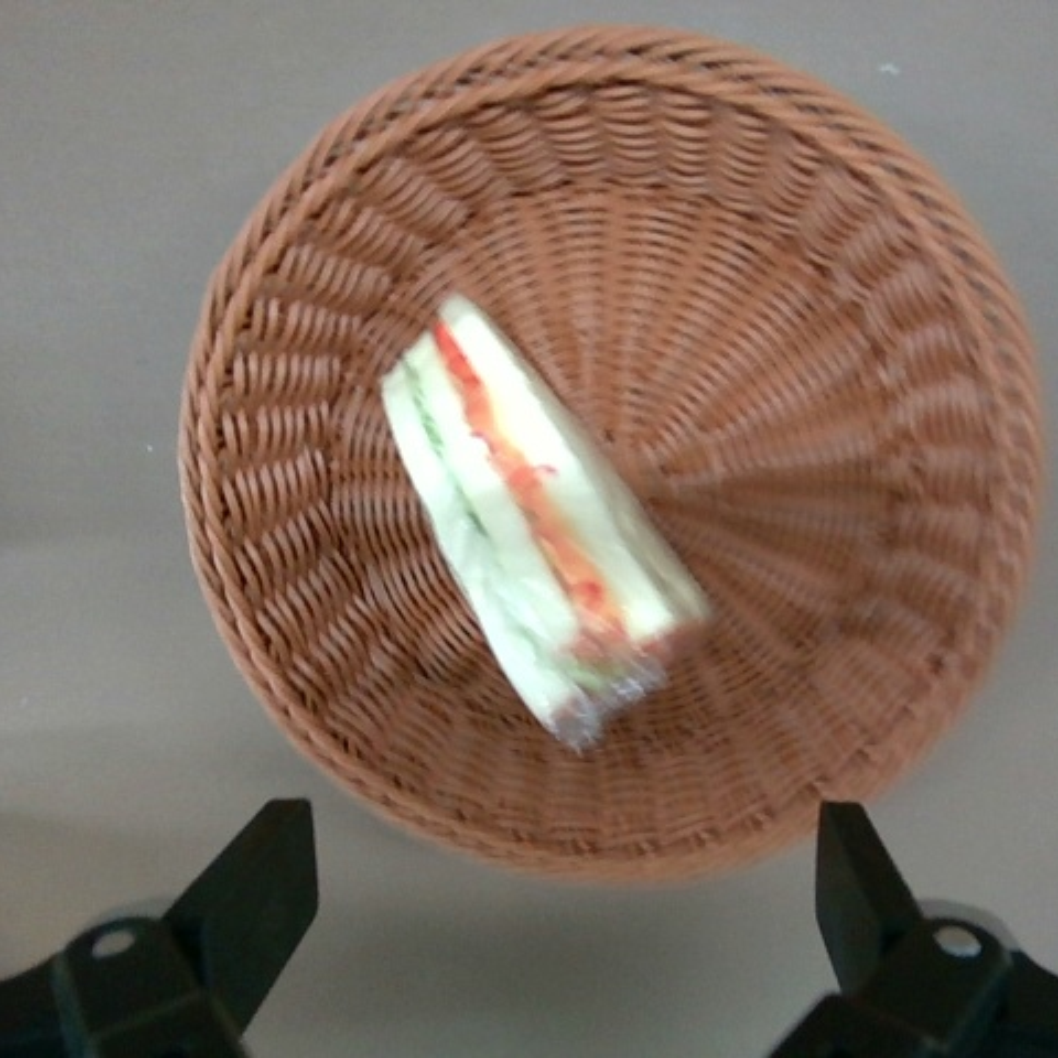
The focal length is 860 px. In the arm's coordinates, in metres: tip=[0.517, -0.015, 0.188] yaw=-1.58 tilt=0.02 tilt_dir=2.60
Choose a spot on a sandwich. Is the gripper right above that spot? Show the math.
Sandwich: at (536, 519)
Going straight down, the gripper lands at: (591, 696)
Offset right in the image ≈ -0.016 m
Offset up in the image ≈ 0.043 m
Image right, in the arm's axes = (cos(yaw), sin(yaw)) = (cos(-1.58), sin(-1.58)) = (-0.009, -1.000)
Image up, in the arm's axes = (-sin(yaw), cos(yaw)) = (1.000, -0.009)
Move = offset right × image right + offset up × image up = -0.016 × (-0.009, -1.000) + 0.043 × (1.000, -0.009) = (0.043, 0.016) m
Target = tip + move = (0.517, -0.015) + (0.043, 0.016) = (0.560, 0.001) m
Length of the move = √(0.043² + 0.016²) = 0.046 m
Lined up (within 0.02 m)? 0.046 ≥ 0.02, so no
